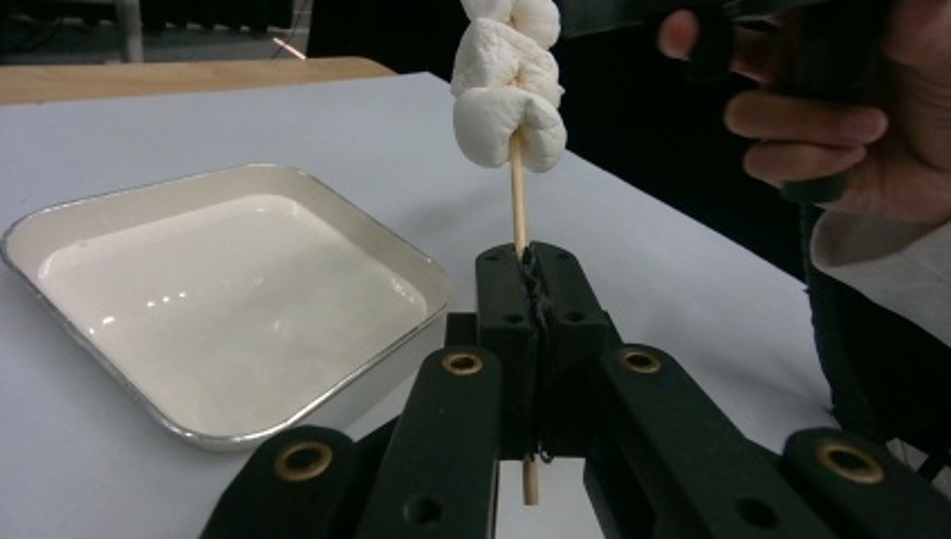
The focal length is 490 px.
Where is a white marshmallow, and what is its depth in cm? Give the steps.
Location: (496, 111)
Edges: (456, 130), (566, 130)
Size in the image = 566 - 456 = 110 px
Physical size ≈ 2.3 cm
Distance from the camera = focal length × physical size / size in the image = 490 × 2.3 / 110 = 10.2 cm
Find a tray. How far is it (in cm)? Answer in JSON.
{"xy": [236, 290], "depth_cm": 23.3}
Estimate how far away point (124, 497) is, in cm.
15.5
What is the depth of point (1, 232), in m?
0.217
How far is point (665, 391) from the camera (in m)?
0.066
